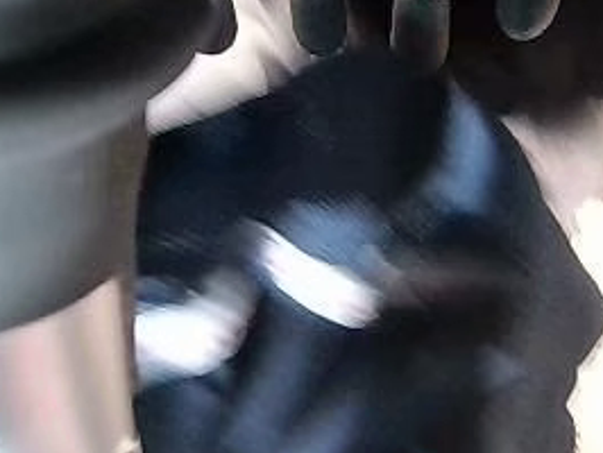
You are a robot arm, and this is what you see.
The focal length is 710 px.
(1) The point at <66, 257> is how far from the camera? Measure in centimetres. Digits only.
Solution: 6.5
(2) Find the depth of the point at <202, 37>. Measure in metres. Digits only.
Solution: 0.065
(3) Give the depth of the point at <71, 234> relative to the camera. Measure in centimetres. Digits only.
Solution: 6.4
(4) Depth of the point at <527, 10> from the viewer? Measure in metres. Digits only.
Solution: 0.154
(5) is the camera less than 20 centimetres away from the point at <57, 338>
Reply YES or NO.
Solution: YES.
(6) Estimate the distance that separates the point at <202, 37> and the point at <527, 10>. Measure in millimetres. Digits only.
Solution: 111
